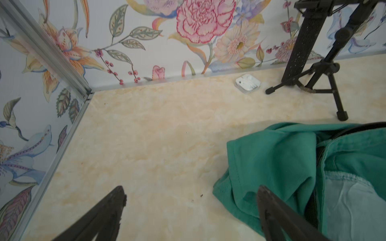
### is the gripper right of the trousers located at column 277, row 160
no

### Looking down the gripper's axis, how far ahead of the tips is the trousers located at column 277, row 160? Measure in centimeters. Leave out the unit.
11.5

